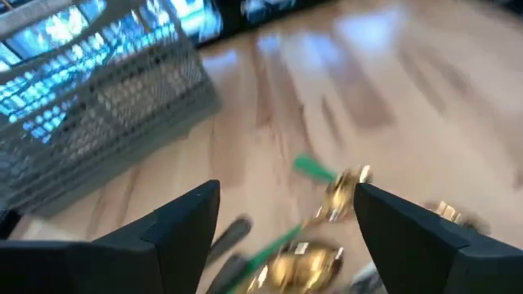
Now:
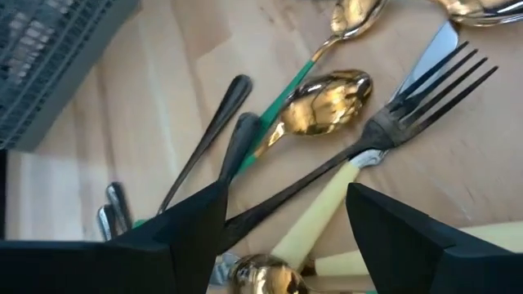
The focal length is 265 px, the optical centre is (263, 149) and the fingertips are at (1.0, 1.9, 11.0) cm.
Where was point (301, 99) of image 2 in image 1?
[286, 257]
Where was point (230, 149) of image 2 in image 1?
[218, 278]
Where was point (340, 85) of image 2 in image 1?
[320, 255]
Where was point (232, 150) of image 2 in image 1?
[219, 281]
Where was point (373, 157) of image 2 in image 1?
out of view
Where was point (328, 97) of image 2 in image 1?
[307, 263]
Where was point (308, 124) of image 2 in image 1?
[286, 282]
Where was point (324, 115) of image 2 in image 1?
[302, 278]
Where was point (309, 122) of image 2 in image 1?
[288, 280]
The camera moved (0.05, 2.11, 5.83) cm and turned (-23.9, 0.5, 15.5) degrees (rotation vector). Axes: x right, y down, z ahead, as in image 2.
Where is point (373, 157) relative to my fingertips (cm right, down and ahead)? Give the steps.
Same point in image 1: out of view, so can't triangulate
Depth by eye ≈ 16.4 cm
Right of the camera = (x − centre x) × depth ÷ focal length = (373 − 263) × 16.4 ÷ 265 = 6.8 cm
Down from the camera = (y − centre y) × depth ÷ focal length = (157 − 149) × 16.4 ÷ 265 = 0.5 cm
From the fingertips = (right, down, depth) − fingertips = (6.8, 0.5, 16.4) − (1.0, 1.9, 11.0) = (5.8, -1.4, 5.4) cm
Between the fingers? no
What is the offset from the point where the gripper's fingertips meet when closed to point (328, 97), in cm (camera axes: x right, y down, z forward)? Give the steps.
Same point in image 1: (307, 263)
Lens distortion: small
Without the rotation = (307, 263) rotated by (23.9, -0.5, -15.5) degrees = (314, 133)
Shift in y = 133 − 97 = 36 px
Pixels from centre = 133 − 149 = -16 px
Depth = (focal length × move down − pixels from centre × move ahead) ÷ shift = (265 × 2.11 − (-16) × 5.83) ÷ 36 = (559.15 − (-93.28)) ÷ 36 = 652.43 ÷ 36 = 18.1 cm
Right of the camera = (x − centre x) × depth ÷ focal length = (328 − 263) × 18.1 ÷ 265 = 4.4 cm
Down from the camera = (y − centre y) × depth ÷ focal length = (97 − 149) × 18.1 ÷ 265 = -3.6 cm
From the fingertips = (right, down, depth) − fingertips = (4.4, -3.6, 18.1) − (1.0, 1.9, 11.0) = (3.4, -5.5, 7.1) cm
Between the fingers? no
